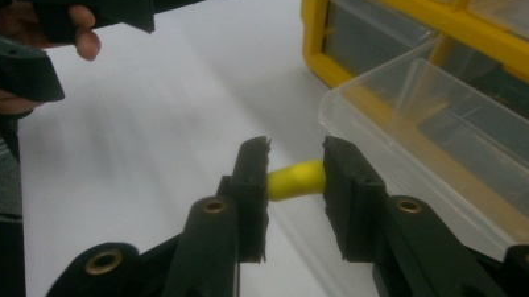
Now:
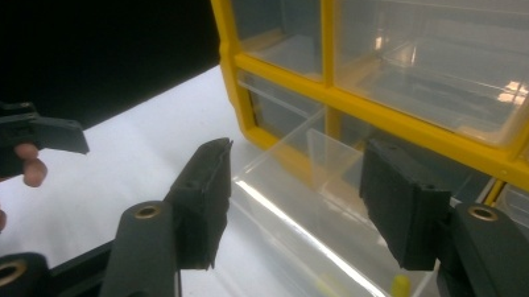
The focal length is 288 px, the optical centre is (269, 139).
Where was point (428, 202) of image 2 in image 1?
on the gripper
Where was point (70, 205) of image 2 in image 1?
[109, 96]
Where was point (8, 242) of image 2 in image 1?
[46, 118]
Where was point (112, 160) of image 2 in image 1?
[155, 59]
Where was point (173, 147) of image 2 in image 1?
[222, 58]
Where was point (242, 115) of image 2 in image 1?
[311, 36]
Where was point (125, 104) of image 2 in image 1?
[171, 3]
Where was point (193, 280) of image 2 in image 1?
hidden
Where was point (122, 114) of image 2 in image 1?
[166, 12]
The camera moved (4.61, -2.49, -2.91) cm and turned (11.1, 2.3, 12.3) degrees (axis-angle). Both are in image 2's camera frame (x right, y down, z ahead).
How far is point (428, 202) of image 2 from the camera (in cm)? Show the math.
In image 1: it moves with the camera, so can't triangulate
Depth ≈ 7.0 cm
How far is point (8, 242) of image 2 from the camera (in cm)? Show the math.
In image 1: (46, 118)
Lens distortion: small
Corrected for the turn = (46, 118) rotated by (-11.1, -2.3, -12.3) degrees = (29, 226)
Parallax in x = 29 - 8 = 21 px
Pixels from centre = 29 - 269 = -240 px
Depth = (focal length * move right - pixels from centre * move ahead) / parallax = (288 * 4.61 - (-240) * (-2.91)) / 21 = (1327.68 - 698.4) / 21 = 629.28 / 21 = 30.0 cm
